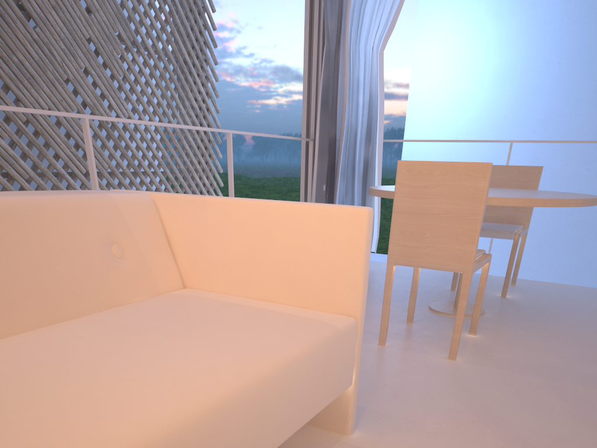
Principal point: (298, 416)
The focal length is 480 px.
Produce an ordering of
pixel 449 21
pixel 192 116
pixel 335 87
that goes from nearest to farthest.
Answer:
pixel 335 87, pixel 192 116, pixel 449 21

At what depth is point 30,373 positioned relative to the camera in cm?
46

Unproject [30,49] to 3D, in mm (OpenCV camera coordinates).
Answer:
(-1406, -1921, 2512)

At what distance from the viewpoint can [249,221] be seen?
2.37 feet

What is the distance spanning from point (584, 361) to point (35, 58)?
3074 mm

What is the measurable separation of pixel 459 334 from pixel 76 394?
89 cm

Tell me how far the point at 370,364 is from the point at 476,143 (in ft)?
24.6

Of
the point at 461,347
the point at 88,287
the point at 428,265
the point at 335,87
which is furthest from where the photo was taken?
the point at 335,87

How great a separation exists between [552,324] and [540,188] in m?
6.77

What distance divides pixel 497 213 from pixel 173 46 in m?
3.01

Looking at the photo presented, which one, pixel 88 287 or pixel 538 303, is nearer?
pixel 88 287

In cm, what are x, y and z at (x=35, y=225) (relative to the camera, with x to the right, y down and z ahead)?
(-34, -25, 62)

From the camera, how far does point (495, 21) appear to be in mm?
6365

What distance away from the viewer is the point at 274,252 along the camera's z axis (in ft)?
2.37

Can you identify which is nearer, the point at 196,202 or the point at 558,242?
the point at 196,202

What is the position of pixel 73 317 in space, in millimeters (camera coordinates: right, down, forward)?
(-310, -137, 659)

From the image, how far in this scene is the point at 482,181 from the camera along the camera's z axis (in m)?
0.95

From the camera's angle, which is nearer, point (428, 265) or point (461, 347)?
point (428, 265)

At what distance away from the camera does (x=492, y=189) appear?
4.75 ft

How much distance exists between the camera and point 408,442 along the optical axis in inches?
30.8

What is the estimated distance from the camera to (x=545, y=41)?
619 cm

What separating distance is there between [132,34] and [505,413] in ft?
11.8

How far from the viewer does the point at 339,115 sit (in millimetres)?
1952
